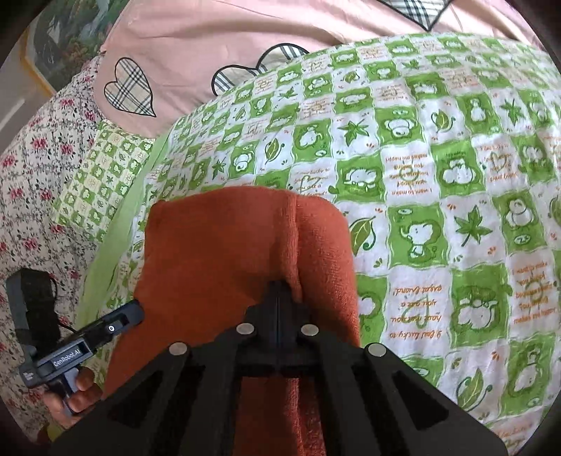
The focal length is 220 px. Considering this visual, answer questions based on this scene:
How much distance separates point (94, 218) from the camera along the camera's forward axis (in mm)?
426

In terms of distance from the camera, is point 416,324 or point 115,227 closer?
point 416,324

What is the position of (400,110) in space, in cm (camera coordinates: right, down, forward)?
(10.6, -10.5, 14.2)

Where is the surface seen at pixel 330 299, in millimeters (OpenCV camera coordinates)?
(25, 32, 99)

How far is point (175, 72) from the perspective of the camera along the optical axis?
293 mm

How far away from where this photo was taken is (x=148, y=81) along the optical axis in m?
0.32

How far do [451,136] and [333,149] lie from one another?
0.334 ft

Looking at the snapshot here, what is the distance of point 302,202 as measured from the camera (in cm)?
12.4

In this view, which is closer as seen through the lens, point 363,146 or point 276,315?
point 276,315

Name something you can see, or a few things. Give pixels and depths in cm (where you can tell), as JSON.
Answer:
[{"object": "floral cloth", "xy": [35, 158]}, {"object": "quilt", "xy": [438, 175], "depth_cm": 11.4}, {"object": "orange knitted garment", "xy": [217, 245]}]

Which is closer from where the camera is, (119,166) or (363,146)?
(363,146)

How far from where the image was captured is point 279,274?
0.380 ft

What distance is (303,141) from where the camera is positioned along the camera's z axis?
183mm

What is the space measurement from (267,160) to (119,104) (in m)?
0.54

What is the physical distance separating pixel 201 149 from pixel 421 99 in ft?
0.94

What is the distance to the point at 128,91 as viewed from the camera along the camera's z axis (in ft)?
1.13

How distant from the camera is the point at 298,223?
0.392 ft

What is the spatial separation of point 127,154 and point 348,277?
0.62m
